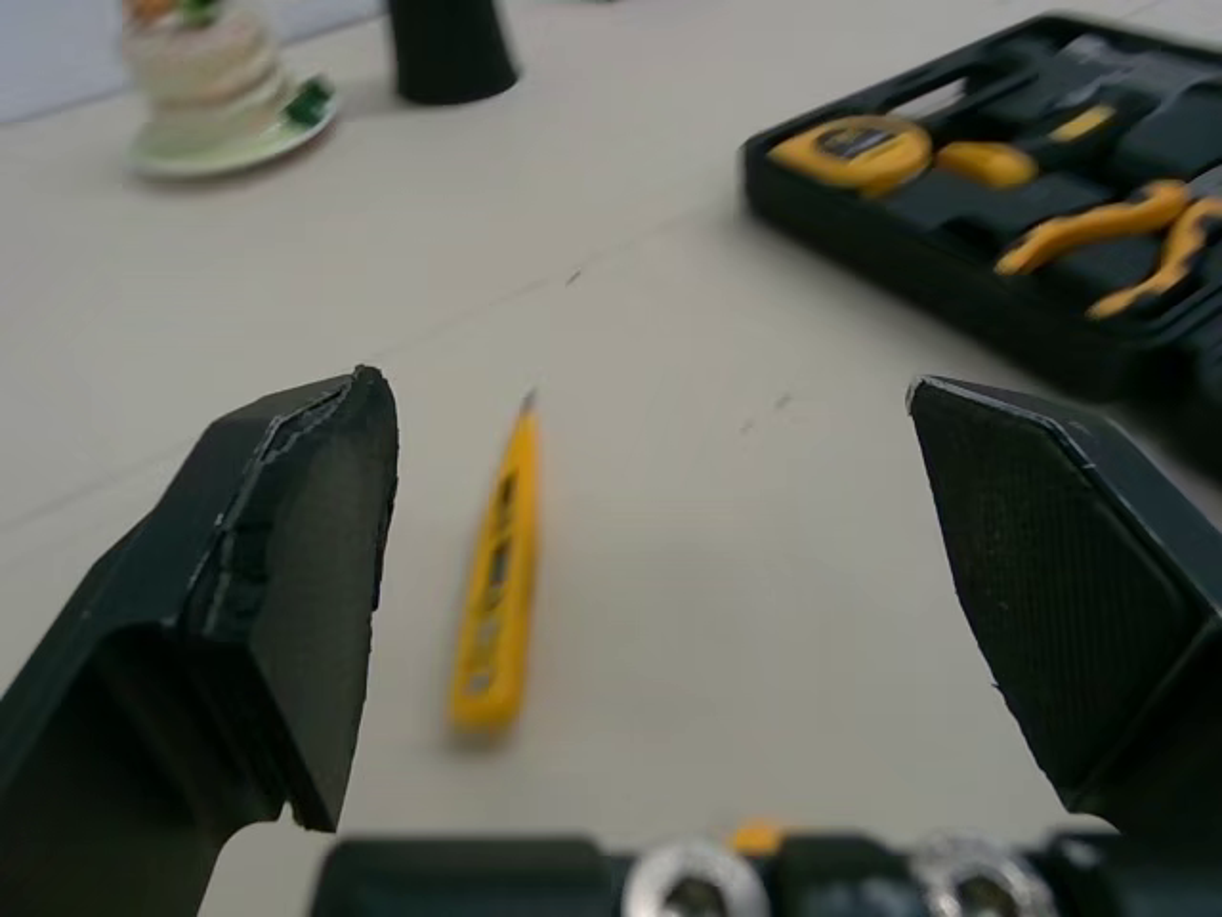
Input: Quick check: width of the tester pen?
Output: 2 centimetres
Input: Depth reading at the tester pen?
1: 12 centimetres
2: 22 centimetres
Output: 2
